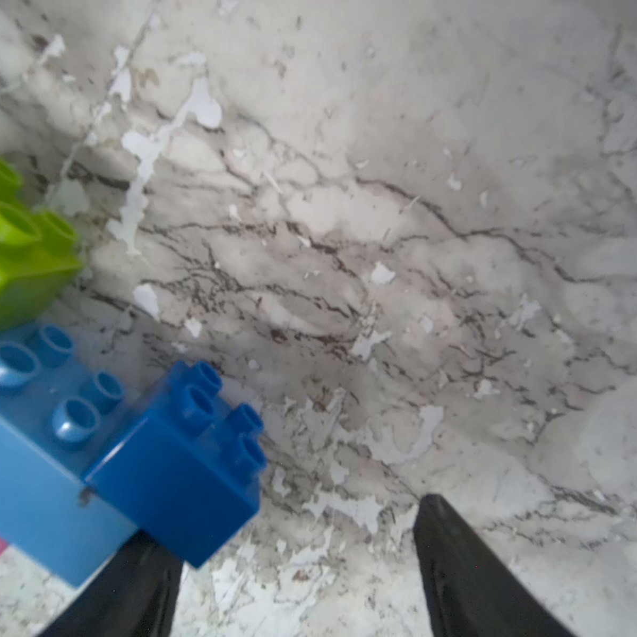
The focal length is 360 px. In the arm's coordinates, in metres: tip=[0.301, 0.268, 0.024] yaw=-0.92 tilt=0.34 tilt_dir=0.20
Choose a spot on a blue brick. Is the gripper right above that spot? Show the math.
Blue brick: at (192, 505)
Where the gripper would land: (286, 482)
Error right in the picture ≈ -0.023 m
Error up in the picture ≈ 0.023 m, after correcting for the viewing angle (in raw pixels, the point is below the landing spot)
Picture right, in the arm's axes = (cos(yaw), sin(yaw)) = (cos(-0.92), sin(-0.92)) = (0.606, -0.796)
Picture up, in the arm's axes = (-sin(yaw), cos(yaw)) = (0.796, 0.606)
Move = error right · picture right + error up · picture up = -0.023 · (0.606, -0.796) + 0.023 · (0.796, 0.606) = (0.004, 0.032) m
New position = tip + move = (0.301, 0.268) + (0.004, 0.032) = (0.305, 0.300) m
Distance to move = √(0.004² + 0.032²) = 0.032 m
Lined up (within 0.02 m)? 0.032 ≥ 0.02, so no
